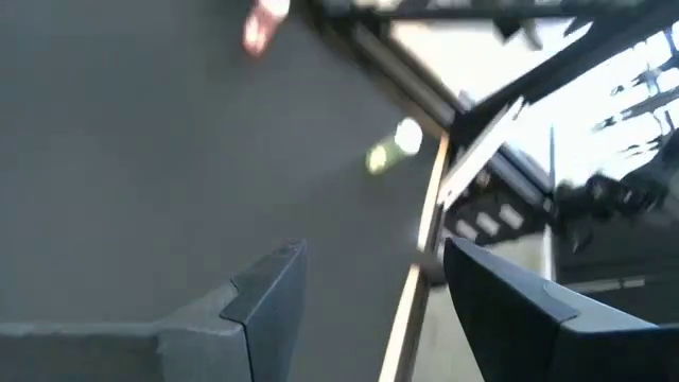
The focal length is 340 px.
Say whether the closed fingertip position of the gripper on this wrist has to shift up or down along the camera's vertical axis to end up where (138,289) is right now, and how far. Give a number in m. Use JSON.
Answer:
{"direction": "down", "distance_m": 0.043}

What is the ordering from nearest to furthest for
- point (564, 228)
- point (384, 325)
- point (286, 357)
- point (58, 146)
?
point (286, 357) → point (58, 146) → point (384, 325) → point (564, 228)

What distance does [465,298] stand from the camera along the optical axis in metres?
0.089

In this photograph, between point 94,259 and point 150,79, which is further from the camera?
point 150,79

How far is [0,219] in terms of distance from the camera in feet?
0.654

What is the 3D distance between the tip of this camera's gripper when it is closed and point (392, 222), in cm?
26.6

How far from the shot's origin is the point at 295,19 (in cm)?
39.7

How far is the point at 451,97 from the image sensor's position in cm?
49.8

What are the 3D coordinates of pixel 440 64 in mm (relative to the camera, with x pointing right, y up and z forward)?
(150, 198, 520)

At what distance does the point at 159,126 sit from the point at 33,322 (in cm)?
15.1

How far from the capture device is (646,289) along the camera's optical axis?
2.000m

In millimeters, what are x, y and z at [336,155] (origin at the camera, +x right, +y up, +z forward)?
(-6, 41, 361)

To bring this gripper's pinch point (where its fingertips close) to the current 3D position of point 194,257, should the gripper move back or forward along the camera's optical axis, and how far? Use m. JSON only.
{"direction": "forward", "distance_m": 0.141}

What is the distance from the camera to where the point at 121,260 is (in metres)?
0.225

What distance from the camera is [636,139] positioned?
344.8cm

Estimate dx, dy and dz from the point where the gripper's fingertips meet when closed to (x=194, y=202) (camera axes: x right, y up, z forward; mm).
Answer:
(-124, 13, 155)

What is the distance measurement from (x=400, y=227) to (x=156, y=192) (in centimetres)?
23.9

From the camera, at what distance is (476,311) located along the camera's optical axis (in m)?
0.083

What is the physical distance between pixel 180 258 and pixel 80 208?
0.071 m

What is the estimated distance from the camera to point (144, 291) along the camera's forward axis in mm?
226

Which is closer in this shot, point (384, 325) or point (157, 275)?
point (157, 275)

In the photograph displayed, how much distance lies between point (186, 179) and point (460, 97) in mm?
409

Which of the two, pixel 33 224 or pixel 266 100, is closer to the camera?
pixel 33 224

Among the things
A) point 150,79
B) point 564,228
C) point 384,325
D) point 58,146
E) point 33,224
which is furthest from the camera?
point 564,228

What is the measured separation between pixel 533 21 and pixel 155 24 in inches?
14.06

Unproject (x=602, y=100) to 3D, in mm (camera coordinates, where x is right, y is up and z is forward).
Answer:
(2794, 1013, 3652)

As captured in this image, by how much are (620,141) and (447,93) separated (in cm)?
413.7
